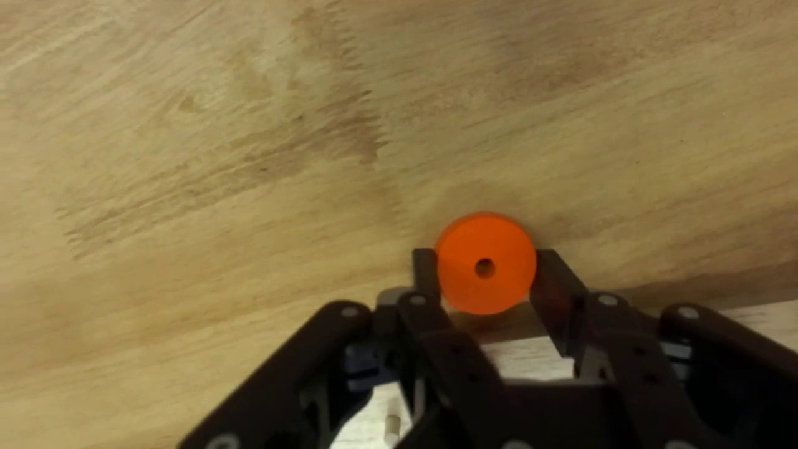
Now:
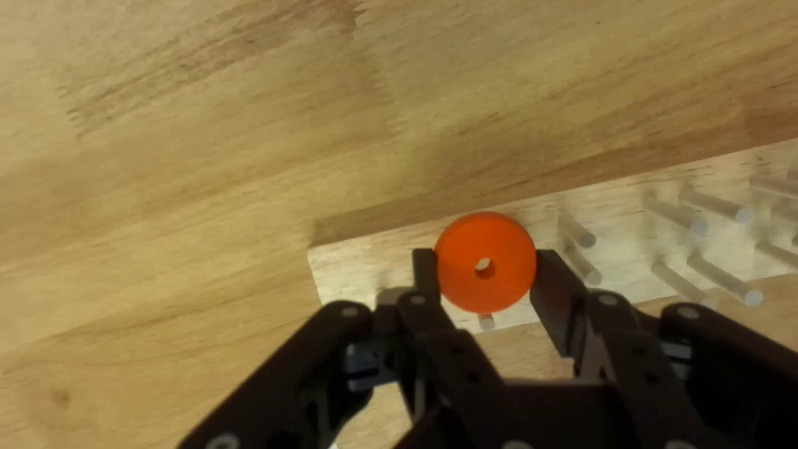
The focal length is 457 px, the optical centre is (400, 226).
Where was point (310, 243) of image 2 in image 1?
hidden
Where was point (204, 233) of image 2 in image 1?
[205, 362]
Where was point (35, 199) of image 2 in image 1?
[26, 320]
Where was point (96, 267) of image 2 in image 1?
[87, 393]
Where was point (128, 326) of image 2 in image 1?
out of view
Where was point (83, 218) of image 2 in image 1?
[76, 342]
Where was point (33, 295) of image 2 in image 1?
[18, 420]
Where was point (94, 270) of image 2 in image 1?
[84, 396]
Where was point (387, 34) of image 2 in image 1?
[410, 166]
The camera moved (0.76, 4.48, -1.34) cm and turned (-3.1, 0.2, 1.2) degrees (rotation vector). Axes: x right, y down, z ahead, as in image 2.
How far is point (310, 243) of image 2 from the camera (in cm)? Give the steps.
Match in image 1: hidden, so can't triangulate
Depth ≈ 20.6 cm
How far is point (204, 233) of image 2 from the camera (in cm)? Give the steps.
Match in image 1: (205, 362)
Lens distortion: small
With the camera's turn undone = (205, 362) rotated by (3.1, -0.2, -1.2) degrees = (209, 340)
Shift in y = 340 − 233 = 107 px
Pixels from centre = 340 − 226 = 114 px
Depth = (focal length × move down − pixels from centre × move ahead) ÷ shift = (457 × 4.48 − 114 × (-1.34)) ÷ 107 = (2047.36 − (-152.76)) ÷ 107 = 2200.12 ÷ 107 = 20.6 cm
